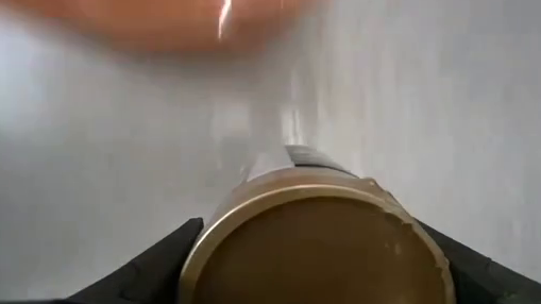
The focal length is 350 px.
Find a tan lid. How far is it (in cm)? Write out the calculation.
Location: (323, 291)
Endpoints: (197, 281), (451, 281)
Span in pixels = 451 - 197 = 254 px
Physical span: about 5.4 cm
Distance = focal length * physical span / span in pixels = 350 * 5.4 / 254 = 7.4 cm
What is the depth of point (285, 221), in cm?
7.2
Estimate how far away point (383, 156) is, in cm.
25.5
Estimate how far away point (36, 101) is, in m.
0.236
